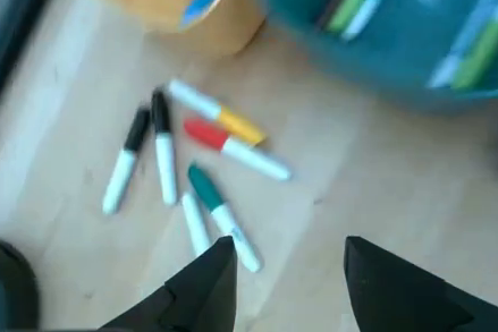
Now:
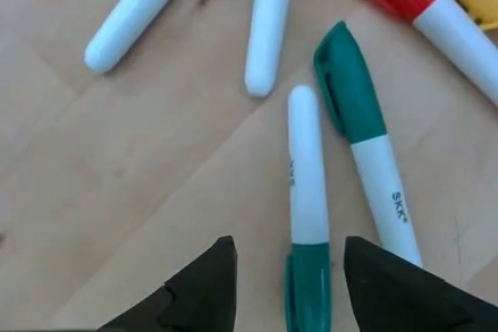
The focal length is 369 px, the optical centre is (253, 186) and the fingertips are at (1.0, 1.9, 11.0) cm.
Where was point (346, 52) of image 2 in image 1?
[196, 175]
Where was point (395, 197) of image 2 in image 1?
[233, 231]
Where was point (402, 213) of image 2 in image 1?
[238, 237]
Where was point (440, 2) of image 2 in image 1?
[229, 141]
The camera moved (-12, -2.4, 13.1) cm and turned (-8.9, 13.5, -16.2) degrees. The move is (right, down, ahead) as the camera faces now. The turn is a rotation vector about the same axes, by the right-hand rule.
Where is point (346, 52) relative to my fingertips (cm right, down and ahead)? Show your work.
Same point in image 1: (196, 175)
Lens distortion: small
With the camera's turn undone = (196, 175) rotated by (8.9, -13.5, 16.2) degrees = (115, 85)
Disparity in x = 115 - 346 = -231 px
Pixels from centre = 115 - 253 = -138 px
Depth = (focal length × move right - pixels from centre × move ahead) / disparity = (369 × (-12) - (-138) × 13.1) / (-231) = (-4428 - (-1807.8)) / (-231) = -2620.2 / (-231) = 11.3 cm
Right of the camera = (x - centre x) × depth / focal length = (346 - 253) × 11.3 / 369 = 2.8 cm
Down from the camera = (y - centre y) × depth / focal length = (52 - 186) × 11.3 / 369 = -4.1 cm
Offset = (right, down, depth) - fingertips = (2.8, -4.1, 11.3) - (1.0, 1.9, 11.0) = (1.8, -6.0, 0.3) cm
Between the fingers? no
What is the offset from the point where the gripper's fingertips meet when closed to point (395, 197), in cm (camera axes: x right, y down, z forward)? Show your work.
Same point in image 1: (233, 231)
Lens distortion: small
With the camera's turn undone = (233, 231) rotated by (8.9, -13.5, 16.2) degrees = (140, 154)
Disparity in x = 140 - 395 = -255 px
Pixels from centre = 140 - 253 = -113 px
Depth = (focal length × move right - pixels from centre × move ahead) / disparity = (369 × (-12) - (-113) × 13.1) / (-255) = (-4428 - (-1480.3)) / (-255) = -2947.7 / (-255) = 11.6 cm
Right of the camera = (x - centre x) × depth / focal length = (395 - 253) × 11.6 / 369 = 4.5 cm
Down from the camera = (y - centre y) × depth / focal length = (197 - 186) × 11.6 / 369 = 0.3 cm
Offset = (right, down, depth) - fingertips = (4.5, 0.3, 11.6) - (1.0, 1.9, 11.0) = (3.5, -1.6, 0.6) cm
Between the fingers? maybe
